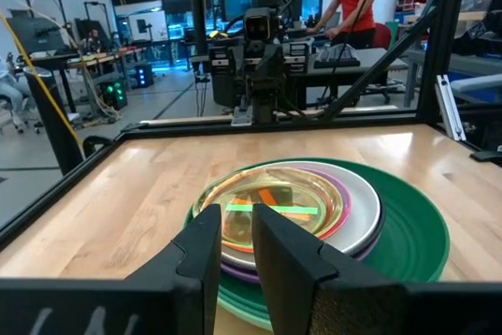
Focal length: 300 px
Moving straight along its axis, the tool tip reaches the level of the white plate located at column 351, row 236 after 14.9 cm.
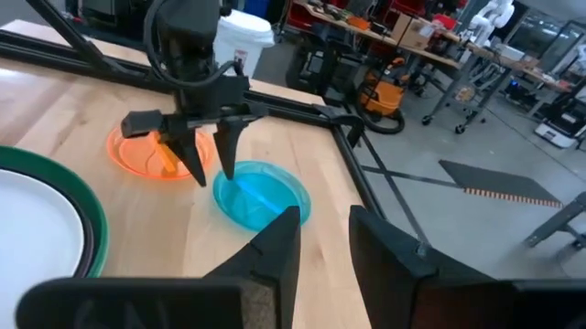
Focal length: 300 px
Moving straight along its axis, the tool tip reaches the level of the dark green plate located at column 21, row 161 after 19.5 cm.
